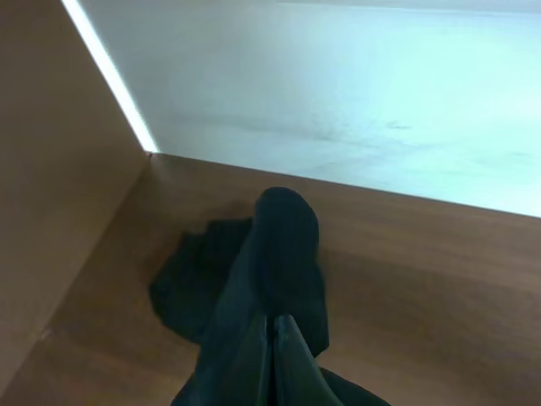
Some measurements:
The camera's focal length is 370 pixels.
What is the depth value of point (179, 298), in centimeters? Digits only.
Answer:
55.2
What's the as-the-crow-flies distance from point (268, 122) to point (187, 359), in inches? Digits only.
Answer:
16.5
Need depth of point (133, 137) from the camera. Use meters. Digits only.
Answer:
0.777
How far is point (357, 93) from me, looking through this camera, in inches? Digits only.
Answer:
21.7
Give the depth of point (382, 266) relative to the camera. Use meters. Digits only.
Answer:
0.625
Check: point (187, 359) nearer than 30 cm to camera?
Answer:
nope
